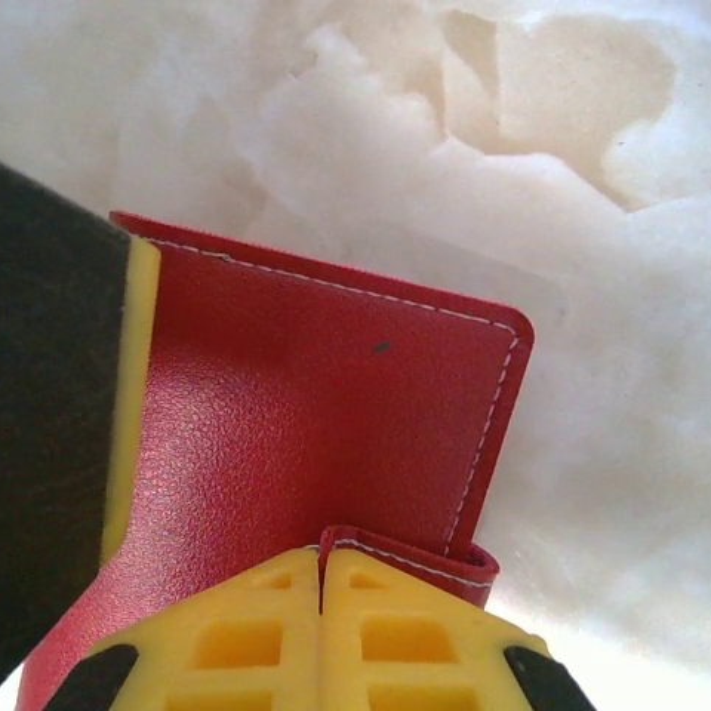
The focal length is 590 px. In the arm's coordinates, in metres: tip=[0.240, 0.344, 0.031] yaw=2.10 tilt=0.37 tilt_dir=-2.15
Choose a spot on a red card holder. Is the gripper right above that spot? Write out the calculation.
Red card holder: pixel (323, 396)
Going straight down, the gripper lands at: (332, 552)
Error right in the picture ≈ -0.002 m
Error up in the picture ≈ 0.028 m
Picture right, in the arm's axes = (cos(yaw), sin(yaw)) = (cos(2.10), sin(2.10)) = (-0.505, 0.863)
Picture up, in the arm's axes = (-sin(yaw), cos(yaw)) = (-0.863, -0.505)
Move = error right × picture right + error up × picture up = -0.002 × (-0.505, 0.863) + 0.028 × (-0.863, -0.505) = (-0.023, -0.016) m
New position = tip + move = (0.240, 0.344) + (-0.023, -0.016) = (0.217, 0.328) m
Length of the move = √((-0.023)² + (-0.016)²) = 0.028 m
Lined up (within 0.02 m)? 0.028 ≥ 0.02, so no
